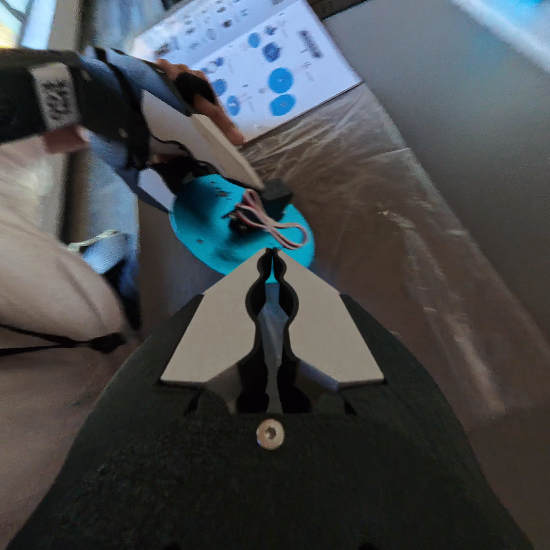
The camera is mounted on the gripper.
Query: Can you tell how far the spot at (201, 209) is from the camera?
Result: 18.1 cm
Query: From this vantage point, how far off is the spot at (465, 383)?
Result: 15.4 cm
Query: How far is it from the spot at (465, 383) over to the spot at (201, 209)?
Result: 22.4 cm
Query: Straight-line distance, the spot at (30, 402) to the spot at (389, 218)?
Result: 37.8 cm
Query: I need to know which of the spot at (30, 402) and the spot at (19, 45) is farther from the camera.
Result: the spot at (19, 45)
